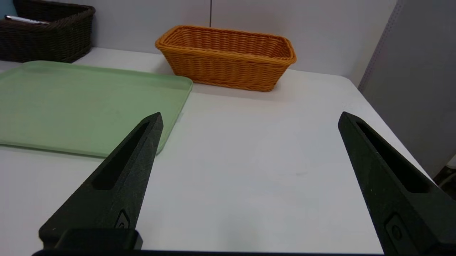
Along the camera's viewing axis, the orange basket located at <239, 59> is 45 cm out.
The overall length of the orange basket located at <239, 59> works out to 26 cm.
